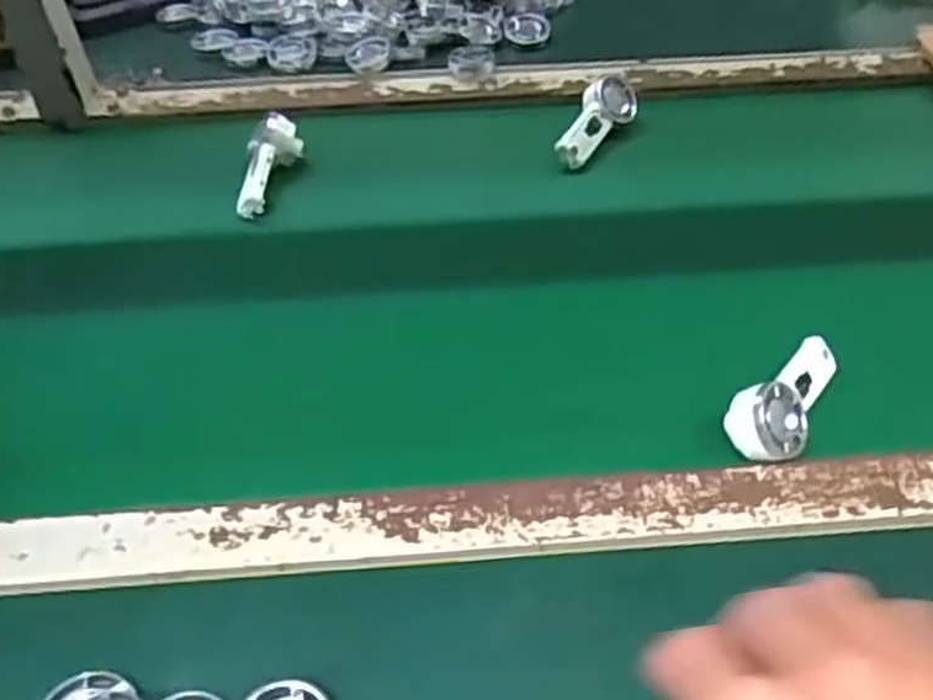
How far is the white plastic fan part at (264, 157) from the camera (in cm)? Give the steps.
Edges: (295, 124), (235, 212)
Real size ≈ 7.7 cm
Size in pixels = √((295 - 235)² + (212 - 124)²) = 107 px
Focal length ≈ 940 px
Distance = focal length × real size / size in pixels = 940 × 7.7 / 107 = 67.6 cm
